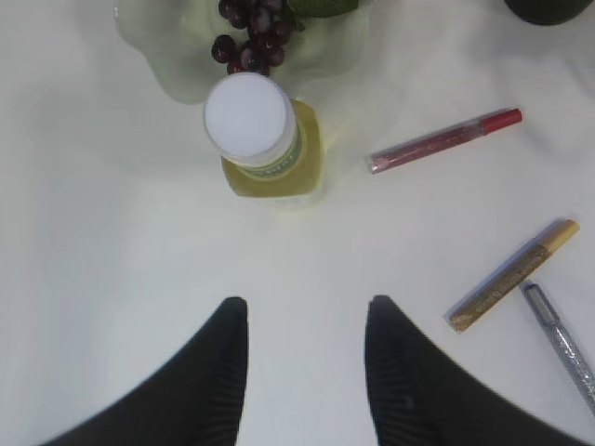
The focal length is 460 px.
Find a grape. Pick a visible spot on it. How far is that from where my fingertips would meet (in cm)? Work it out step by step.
Where the fingertips would meet: at (306, 328), depth: about 12.0 cm
Grape: at (224, 45), depth: about 38.3 cm
Ahead = object depth - fingertip depth = 38.3 - 12.0 = 26.3 cm
Right of the fingertips: about -6.3 cm
Down from the fingertips: about -16.7 cm
Straight-line distance = sqrt(ahead^2 + right^2 + down^2) = sqrt(26.3^2 + (-6.3)^2 + (-16.7)^2) = 31.8 cm
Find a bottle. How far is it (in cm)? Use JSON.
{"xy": [265, 134], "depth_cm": 19.9}
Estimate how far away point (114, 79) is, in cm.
42.1
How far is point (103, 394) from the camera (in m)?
0.40
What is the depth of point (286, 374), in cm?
39.0
